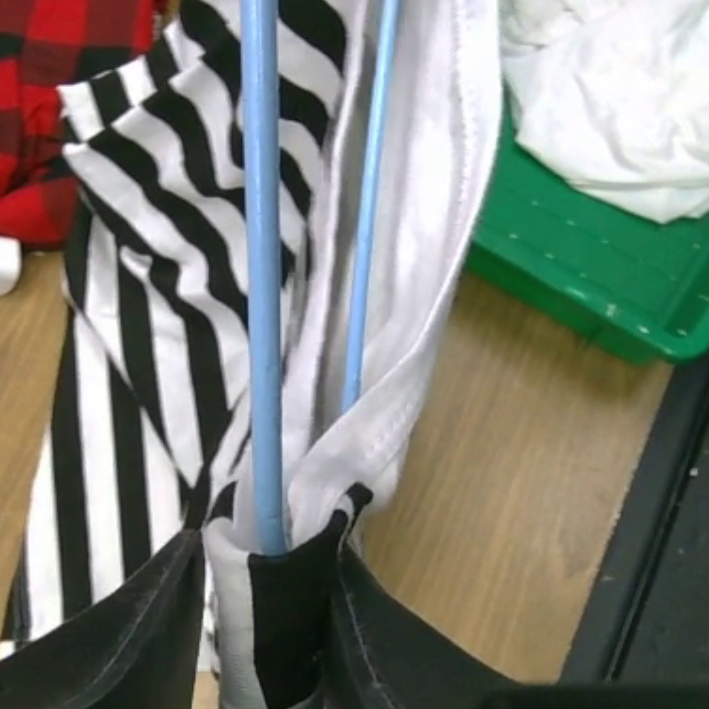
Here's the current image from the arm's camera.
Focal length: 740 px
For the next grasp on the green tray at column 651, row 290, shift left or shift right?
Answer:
right
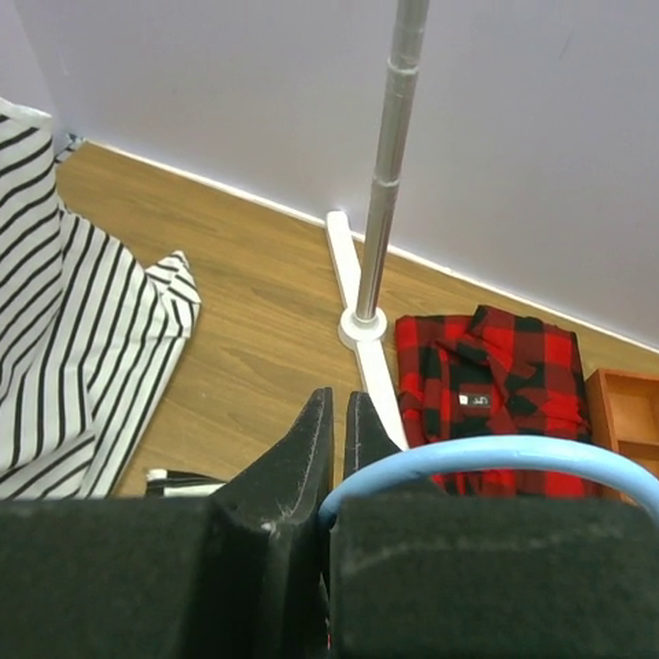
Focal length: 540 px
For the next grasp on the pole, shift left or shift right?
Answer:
right
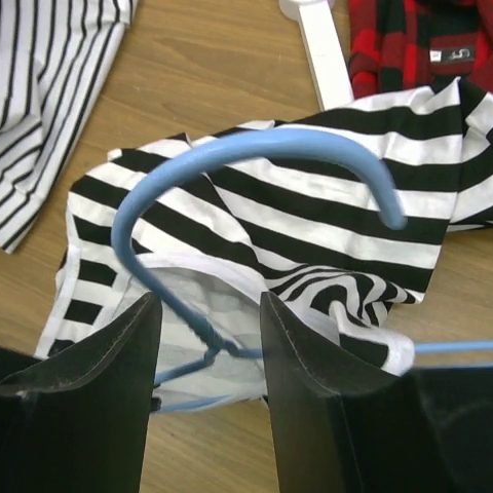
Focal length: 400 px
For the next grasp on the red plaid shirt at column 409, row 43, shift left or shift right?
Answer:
right
